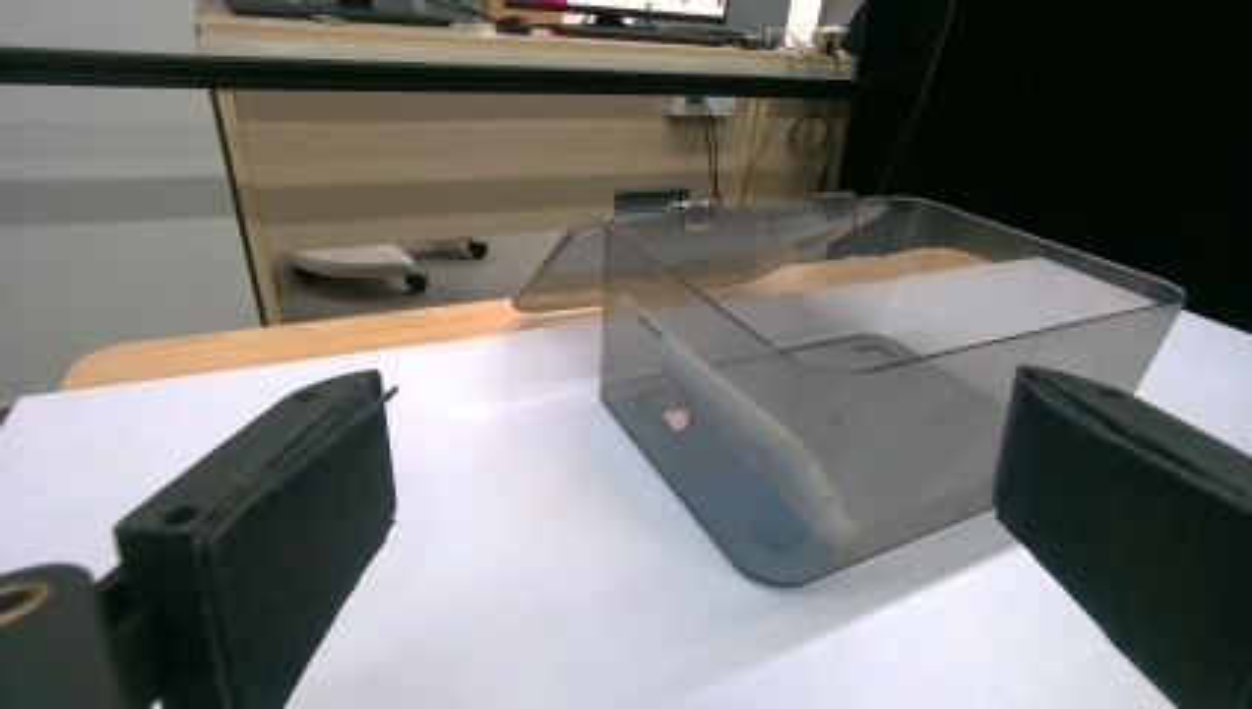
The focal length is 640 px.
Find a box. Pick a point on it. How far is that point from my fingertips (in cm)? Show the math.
Where the fingertips would meet: pixel (683, 397), depth ~ 11.4 cm
Box: pixel (828, 323), depth ~ 44.6 cm
Forward = object depth - fingertip depth = 44.6 - 11.4 = 33.2 cm
Right of the fingertips ~ 12.9 cm
Down from the fingertips ~ -2.9 cm
Straight-line distance = sqrt(forward**2 + right**2 + down**2) = sqrt(33.2**2 + 12.9**2 + (-2.9)**2) = 35.7 cm
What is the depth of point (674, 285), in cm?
25.5
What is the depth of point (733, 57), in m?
1.472
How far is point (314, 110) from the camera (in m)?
1.204
